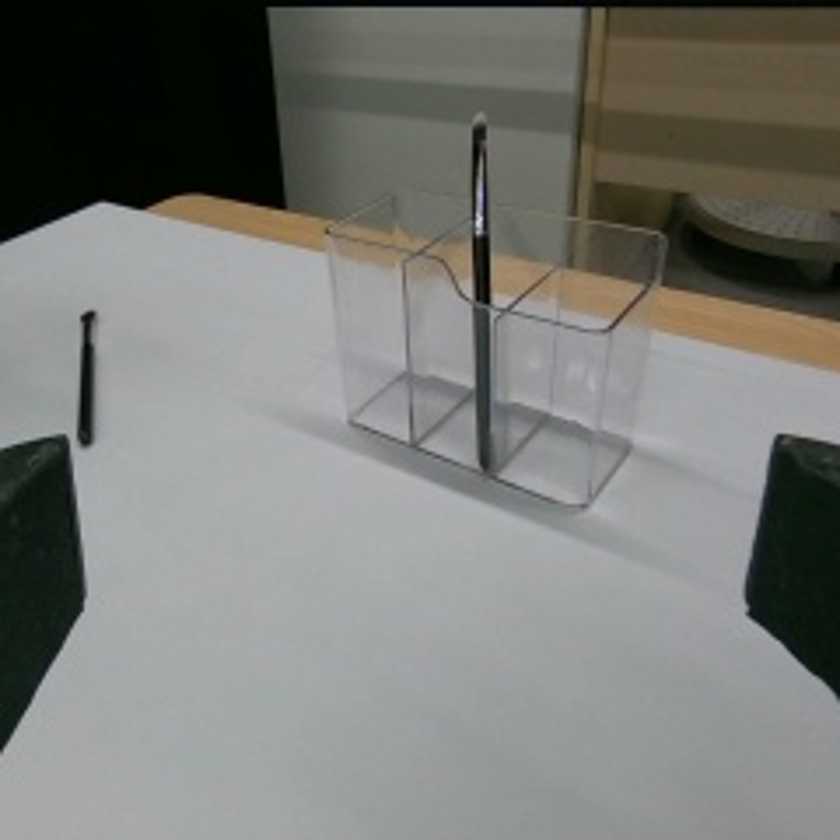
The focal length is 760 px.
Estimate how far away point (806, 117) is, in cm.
122.7
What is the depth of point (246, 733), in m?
0.245
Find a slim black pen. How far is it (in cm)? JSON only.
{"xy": [484, 215], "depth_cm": 32.9}
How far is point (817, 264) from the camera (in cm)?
179.5
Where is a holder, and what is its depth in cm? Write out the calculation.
Position in the image: (575, 267)
Edges: (456, 463), (502, 208)
Size in the image = √((502 − 456)² + (463 − 208)²) = 259 px
True size ≈ 11.4 cm
Distance = focal length × true size / size in the image = 760 × 11.4 / 259 = 33.5 cm
